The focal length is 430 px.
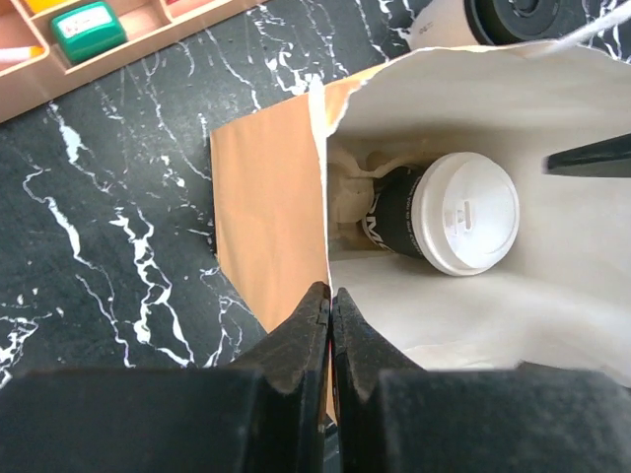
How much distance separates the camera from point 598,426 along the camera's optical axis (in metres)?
0.029

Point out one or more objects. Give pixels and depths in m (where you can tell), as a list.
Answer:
- white lid (467, 212): 0.266 m
- white paper cup (444, 20): 0.351 m
- brown paper bag (266, 212)

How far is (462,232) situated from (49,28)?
292mm

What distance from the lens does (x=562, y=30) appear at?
48.1cm

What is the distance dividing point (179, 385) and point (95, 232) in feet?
1.175

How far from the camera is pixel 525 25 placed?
316 millimetres

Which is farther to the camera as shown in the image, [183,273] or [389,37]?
[389,37]

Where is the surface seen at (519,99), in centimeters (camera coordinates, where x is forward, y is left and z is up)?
(20.9, -10.2, 6.9)

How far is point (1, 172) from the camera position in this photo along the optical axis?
12.80 inches

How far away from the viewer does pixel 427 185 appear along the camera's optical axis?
0.869 ft

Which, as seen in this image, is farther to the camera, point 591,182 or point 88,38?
point 88,38

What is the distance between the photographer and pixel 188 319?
38.1cm

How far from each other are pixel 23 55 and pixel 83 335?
212 mm

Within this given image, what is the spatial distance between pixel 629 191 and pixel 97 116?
1.201 ft

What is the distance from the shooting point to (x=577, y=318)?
0.233 m

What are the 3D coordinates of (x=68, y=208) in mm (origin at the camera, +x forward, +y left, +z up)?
(342, 193, 22)

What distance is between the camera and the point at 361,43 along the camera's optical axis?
0.404m

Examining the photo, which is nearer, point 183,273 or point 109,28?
point 109,28
